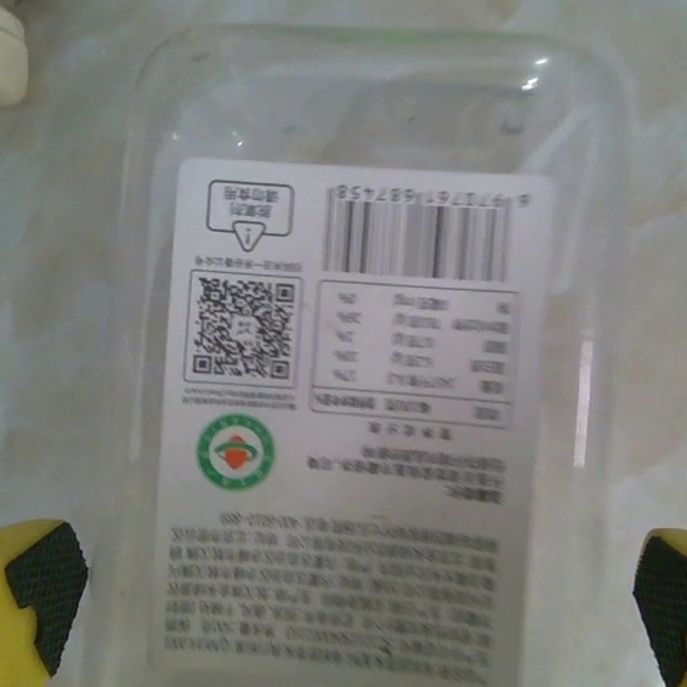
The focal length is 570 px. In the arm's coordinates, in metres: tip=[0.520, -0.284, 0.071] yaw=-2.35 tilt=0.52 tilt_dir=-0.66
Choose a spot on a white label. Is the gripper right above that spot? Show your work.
White label: pixel (352, 397)
Spot straight below the gripper: (358, 553)
Offset right in the picture ≈ -0.002 m
Offset up in the picture ≈ 0.026 m
Picture right, in the arm's axes = (cos(yaw), sin(yaw)) = (cos(-2.35), sin(-2.35)) = (-0.703, -0.711)
Picture up, in the arm's axes = (-sin(yaw), cos(yaw)) = (0.711, -0.703)
Move = offset right × picture right + offset up × picture up = -0.002 × (-0.703, -0.711) + 0.026 × (0.711, -0.703) = (0.020, -0.017) m
Target = tip + move = (0.520, -0.284) + (0.020, -0.017) = (0.540, -0.301) m
Length of the move = √(0.020² + (-0.017)²) = 0.026 m
Lined up (within 0.02 m)? 0.026 ≥ 0.02, so no
